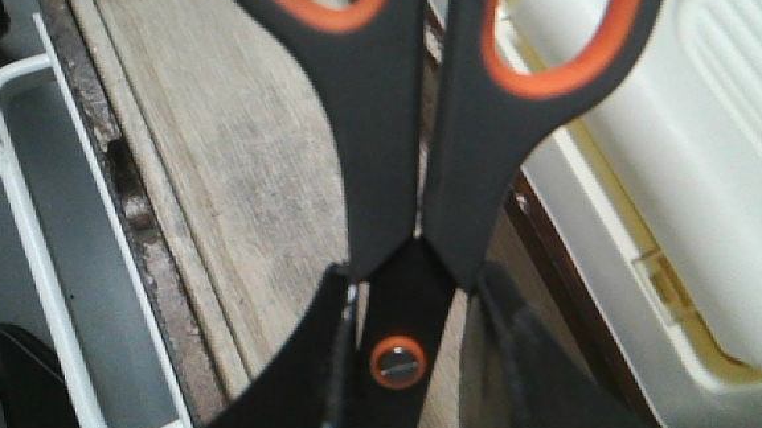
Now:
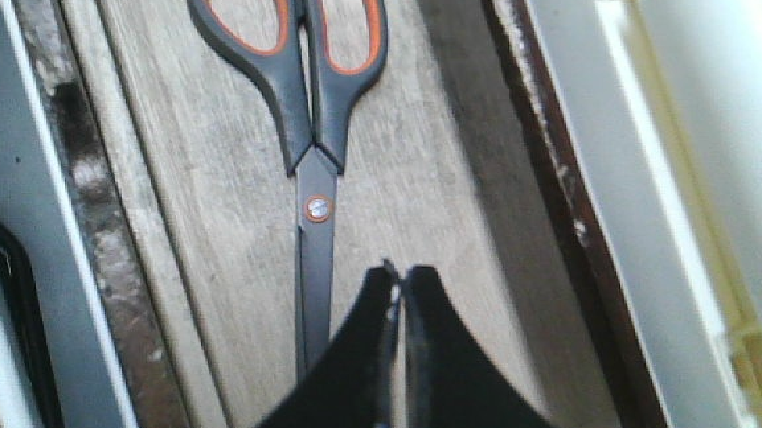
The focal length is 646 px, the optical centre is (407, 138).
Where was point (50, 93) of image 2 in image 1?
[104, 149]
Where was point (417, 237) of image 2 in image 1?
hidden
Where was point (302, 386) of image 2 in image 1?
on the gripper
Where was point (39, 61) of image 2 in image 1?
[95, 128]
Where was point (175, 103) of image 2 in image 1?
[200, 167]
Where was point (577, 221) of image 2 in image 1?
[518, 195]
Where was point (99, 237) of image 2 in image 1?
[146, 246]
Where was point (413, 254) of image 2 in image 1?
hidden
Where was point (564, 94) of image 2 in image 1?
hidden
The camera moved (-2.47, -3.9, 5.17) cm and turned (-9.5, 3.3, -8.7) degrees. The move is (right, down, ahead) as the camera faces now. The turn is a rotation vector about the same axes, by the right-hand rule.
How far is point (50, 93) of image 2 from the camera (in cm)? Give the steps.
Same point in image 1: (104, 149)
Lens distortion: small
Corrected for the turn = (104, 149) rotated by (9.5, -3.3, 8.7) degrees = (62, -11)
Parallax in y = -11 − 93 = -104 px
Pixels from centre = -11 − 138 = -149 px
Depth = (focal length × move down − pixels from centre × move ahead) ÷ parallax = (646 × (-3.9) − (-149) × 5.17) ÷ (-104) = (-2519.4 − (-770.33)) ÷ (-104) = -1749.07 ÷ (-104) = 16.8 cm
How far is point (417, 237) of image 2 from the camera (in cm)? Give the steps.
Same point in image 1: hidden, so can't triangulate
Estimated depth ≈ 26.2 cm
